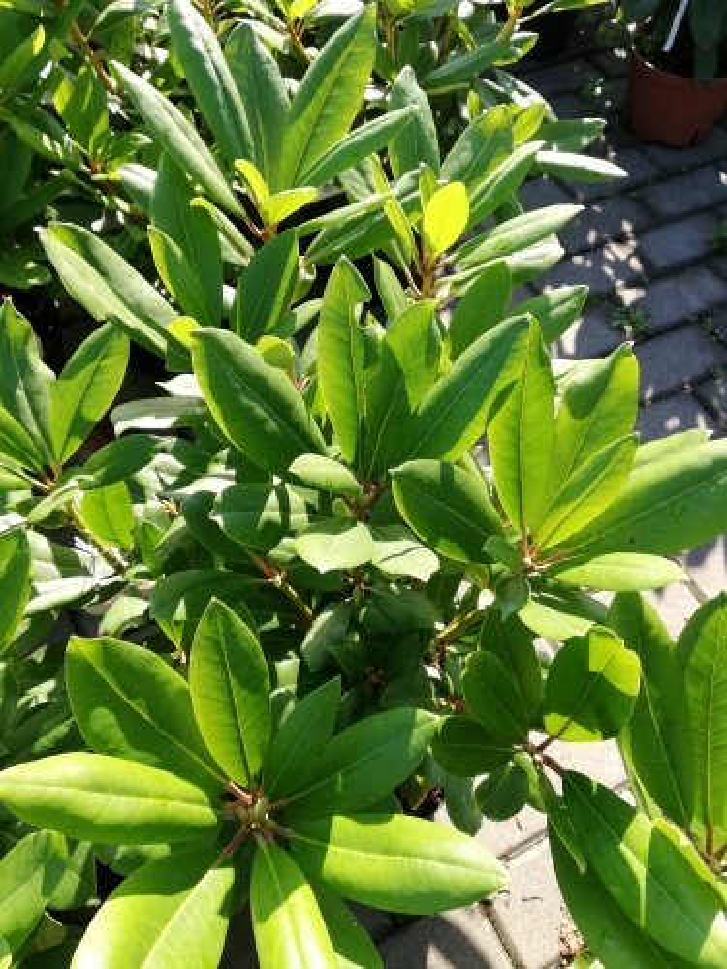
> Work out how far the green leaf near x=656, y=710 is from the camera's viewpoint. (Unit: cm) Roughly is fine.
Depth: 72 cm.
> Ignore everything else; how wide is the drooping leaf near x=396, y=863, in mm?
Looks like 42 mm.
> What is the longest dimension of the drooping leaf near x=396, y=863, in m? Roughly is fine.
Roughly 0.10 m.
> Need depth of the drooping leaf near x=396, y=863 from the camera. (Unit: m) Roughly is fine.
Roughly 0.64 m from the viewpoint.
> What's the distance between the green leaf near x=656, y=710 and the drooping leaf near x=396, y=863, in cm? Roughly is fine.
Best guess: 17 cm.
